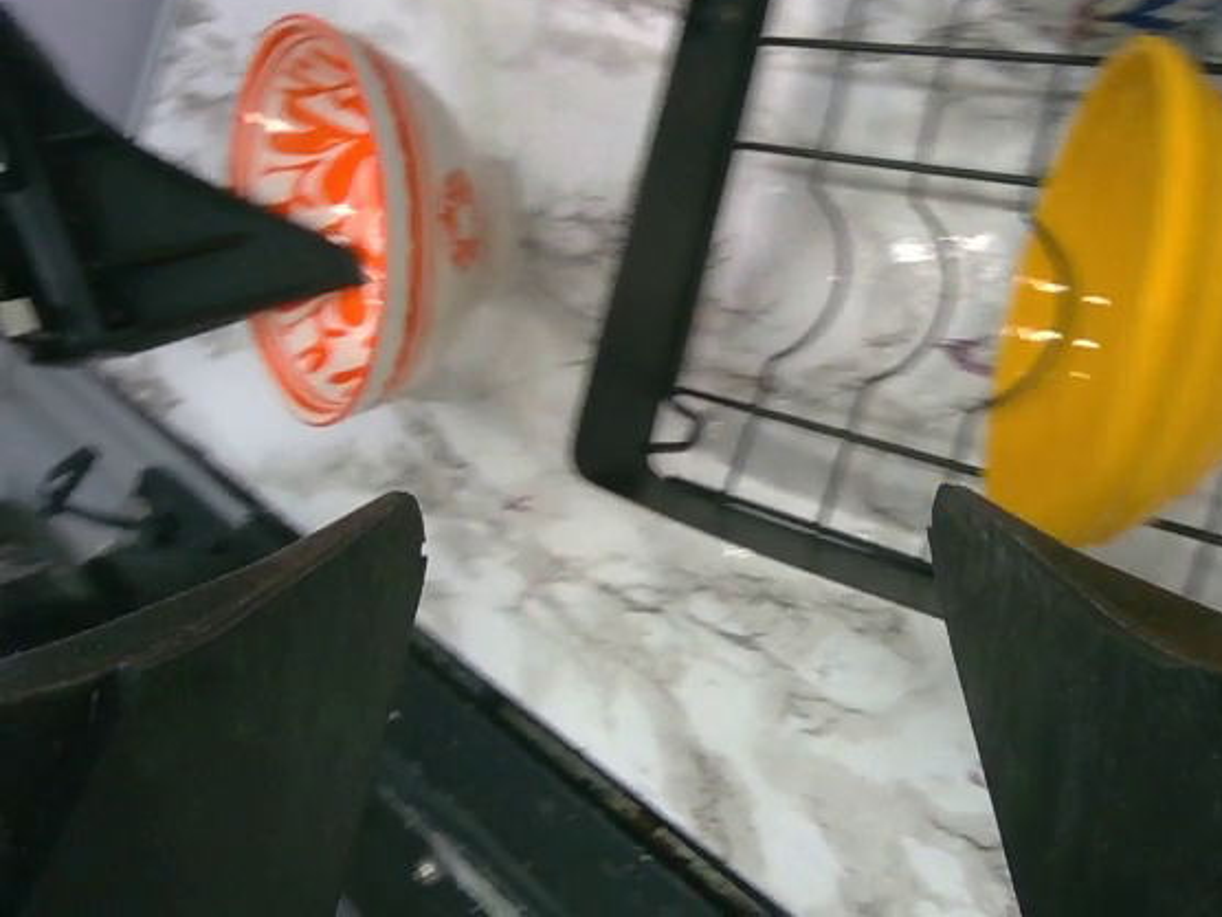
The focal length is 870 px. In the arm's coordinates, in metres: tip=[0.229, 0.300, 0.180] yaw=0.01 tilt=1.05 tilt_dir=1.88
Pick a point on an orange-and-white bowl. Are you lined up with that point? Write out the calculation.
Orange-and-white bowl: pixel (343, 146)
Spot straight below the gripper: (916, 495)
Error right in the picture ≈ -0.148 m
Error up in the picture ≈ 0.111 m
Picture right, in the arm's axes = (cos(yaw), sin(yaw)) = (cos(0.01), sin(0.01)) = (1.000, 0.010)
Picture up, in the arm's axes = (-sin(yaw), cos(yaw)) = (-0.010, 1.000)
Move = error right · picture right + error up · picture up = -0.148 · (1.000, 0.010) + 0.111 · (-0.010, 1.000) = (-0.149, 0.110) m
Goal = tip + move = (0.229, 0.300) + (-0.149, 0.110) = (0.080, 0.410) m
Length of the move = √((-0.149)² + 0.110²) = 0.185 m
Lined up (within 0.02 m)? 0.185 ≥ 0.02, so no
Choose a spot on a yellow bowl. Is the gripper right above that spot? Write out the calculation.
Yellow bowl: pixel (1179, 300)
Spot straight below the gripper: (916, 495)
Error right in the picture ≈ 0.079 m
Error up in the picture ≈ 0.034 m
Picture right, in the arm's axes = (cos(yaw), sin(yaw)) = (cos(0.01), sin(0.01)) = (1.000, 0.010)
Picture up, in the arm's axes = (-sin(yaw), cos(yaw)) = (-0.010, 1.000)
Move = error right · picture right + error up · picture up = 0.079 · (1.000, 0.010) + 0.034 · (-0.010, 1.000) = (0.079, 0.035) m
Goal = tip + move = (0.229, 0.300) + (0.079, 0.035) = (0.308, 0.335) m
Length of the move = √(0.079² + 0.035²) = 0.086 m
Lined up (within 0.02 m)? 0.086 ≥ 0.02, so no
